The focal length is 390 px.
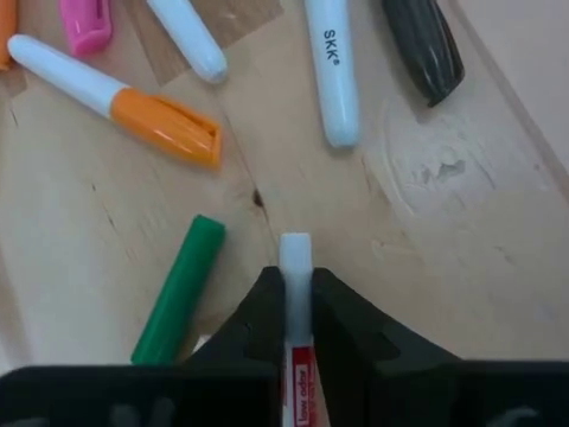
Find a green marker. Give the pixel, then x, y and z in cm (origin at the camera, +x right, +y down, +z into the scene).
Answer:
(179, 288), at (-2.5, 1.8, 9.1)

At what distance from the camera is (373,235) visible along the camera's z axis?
0.09 m

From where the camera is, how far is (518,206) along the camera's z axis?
0.09 meters

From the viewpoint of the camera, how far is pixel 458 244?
8.9cm

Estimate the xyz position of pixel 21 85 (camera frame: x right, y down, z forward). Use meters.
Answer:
(-0.074, -0.036, 0.103)

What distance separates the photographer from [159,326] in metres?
0.09

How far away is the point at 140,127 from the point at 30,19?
0.05 m

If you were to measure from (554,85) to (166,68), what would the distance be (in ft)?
0.30

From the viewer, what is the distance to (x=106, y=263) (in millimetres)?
97

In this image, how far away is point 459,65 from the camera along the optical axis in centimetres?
9.0

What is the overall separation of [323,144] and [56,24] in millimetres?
82

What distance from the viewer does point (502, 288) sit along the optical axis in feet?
0.29

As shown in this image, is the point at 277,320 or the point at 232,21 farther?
the point at 232,21

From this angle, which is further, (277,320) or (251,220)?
(251,220)

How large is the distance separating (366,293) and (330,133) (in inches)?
1.52

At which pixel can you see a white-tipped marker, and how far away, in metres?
(295, 279), 0.091 metres

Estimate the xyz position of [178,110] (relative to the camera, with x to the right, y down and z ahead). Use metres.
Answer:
(-0.027, -0.026, 0.095)

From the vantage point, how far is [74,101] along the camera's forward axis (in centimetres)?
10.1

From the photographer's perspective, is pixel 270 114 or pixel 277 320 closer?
pixel 277 320
